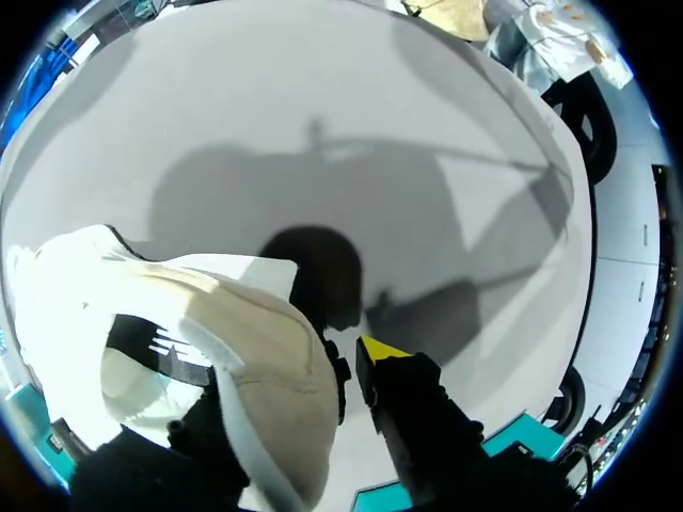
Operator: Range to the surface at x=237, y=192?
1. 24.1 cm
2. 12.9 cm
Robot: 2.
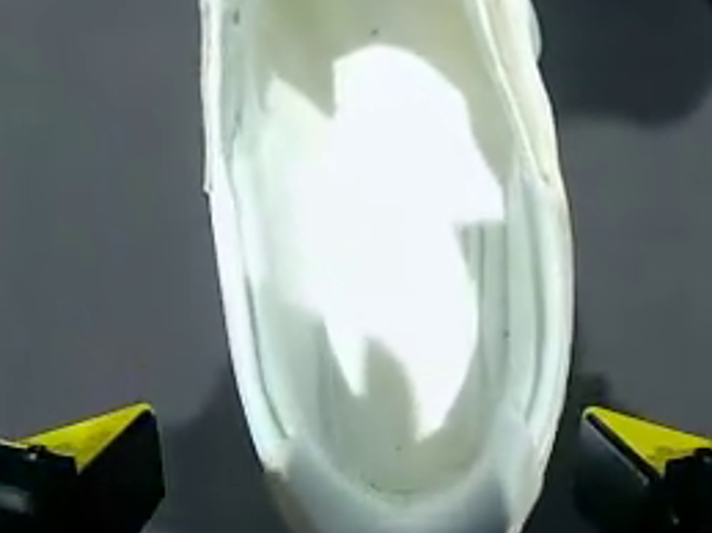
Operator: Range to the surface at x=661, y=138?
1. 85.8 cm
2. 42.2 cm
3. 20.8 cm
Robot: 3.
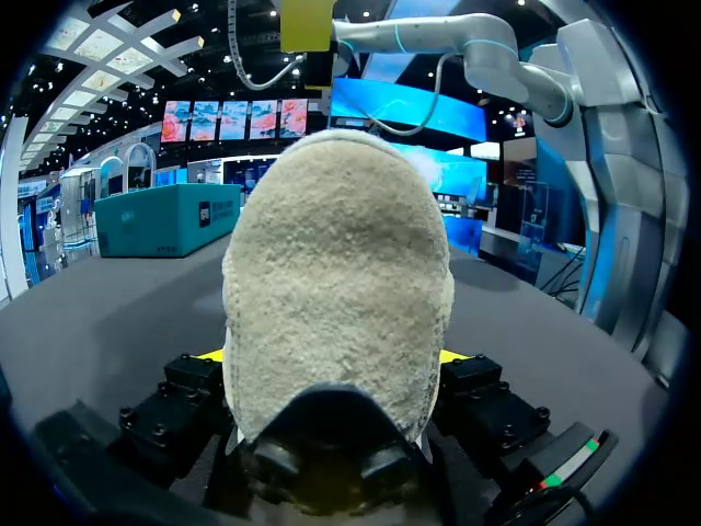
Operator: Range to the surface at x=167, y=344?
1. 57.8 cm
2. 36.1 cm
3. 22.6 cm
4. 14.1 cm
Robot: 4.
